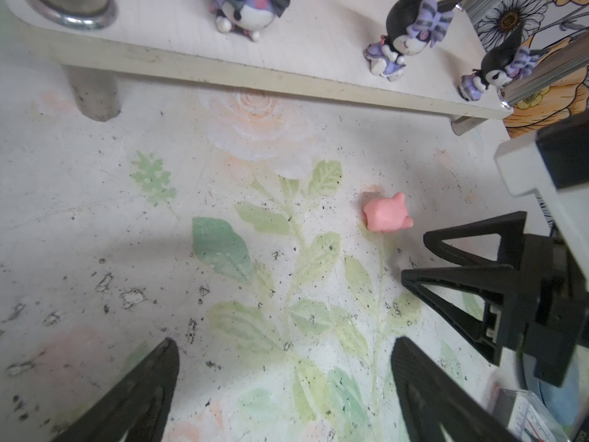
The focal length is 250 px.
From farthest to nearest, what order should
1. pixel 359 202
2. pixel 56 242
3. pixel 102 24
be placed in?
pixel 359 202
pixel 56 242
pixel 102 24

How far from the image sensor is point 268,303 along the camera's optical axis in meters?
0.173

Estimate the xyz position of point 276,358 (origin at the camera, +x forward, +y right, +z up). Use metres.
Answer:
(0.166, -0.012, -0.084)

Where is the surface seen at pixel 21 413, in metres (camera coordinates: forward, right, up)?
(0.106, -0.118, -0.078)

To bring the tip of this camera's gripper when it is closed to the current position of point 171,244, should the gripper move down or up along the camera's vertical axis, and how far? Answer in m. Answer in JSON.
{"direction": "up", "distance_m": 0.034}

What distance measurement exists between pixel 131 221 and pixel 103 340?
6.0cm

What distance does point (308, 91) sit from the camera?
0.557 feet

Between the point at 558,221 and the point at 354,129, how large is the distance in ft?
0.588

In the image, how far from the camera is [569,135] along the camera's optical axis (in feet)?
0.433

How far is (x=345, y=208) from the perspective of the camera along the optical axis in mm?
233

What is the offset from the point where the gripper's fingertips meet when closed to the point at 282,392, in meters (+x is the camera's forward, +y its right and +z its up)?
(0.067, -0.004, -0.055)

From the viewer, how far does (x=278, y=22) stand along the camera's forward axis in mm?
158

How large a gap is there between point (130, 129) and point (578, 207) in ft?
0.879

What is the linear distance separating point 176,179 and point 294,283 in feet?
0.353

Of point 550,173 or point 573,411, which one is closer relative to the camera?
point 550,173

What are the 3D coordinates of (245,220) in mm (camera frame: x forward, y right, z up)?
(181, -36, 1)

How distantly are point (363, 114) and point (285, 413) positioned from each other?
277 millimetres

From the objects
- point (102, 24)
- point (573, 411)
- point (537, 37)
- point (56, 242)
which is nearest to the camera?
point (102, 24)

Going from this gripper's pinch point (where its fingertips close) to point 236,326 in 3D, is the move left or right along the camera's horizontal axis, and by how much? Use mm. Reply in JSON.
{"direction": "left", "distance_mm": 34}

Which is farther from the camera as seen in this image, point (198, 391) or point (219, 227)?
point (219, 227)

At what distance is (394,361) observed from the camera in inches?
3.91

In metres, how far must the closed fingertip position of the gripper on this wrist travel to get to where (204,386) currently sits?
0.078

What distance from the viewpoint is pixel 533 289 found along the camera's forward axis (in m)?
0.154

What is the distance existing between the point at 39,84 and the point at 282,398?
9.13 inches

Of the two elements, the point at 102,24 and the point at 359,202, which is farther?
the point at 359,202

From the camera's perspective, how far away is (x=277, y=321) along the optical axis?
173 millimetres

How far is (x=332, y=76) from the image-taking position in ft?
0.559
